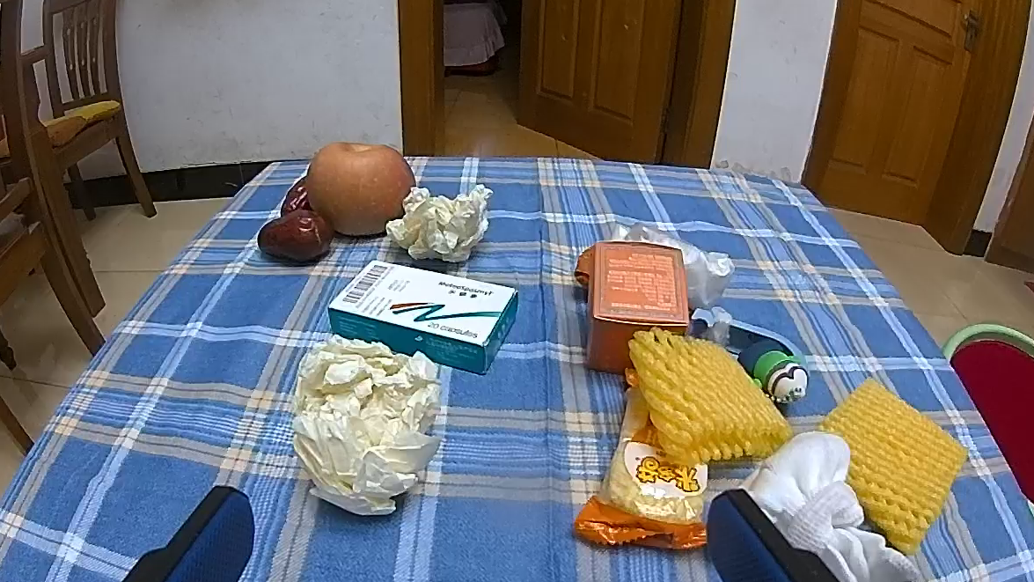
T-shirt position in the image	No T-shirt in view
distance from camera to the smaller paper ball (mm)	315
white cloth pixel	(817, 512)
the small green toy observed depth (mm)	234
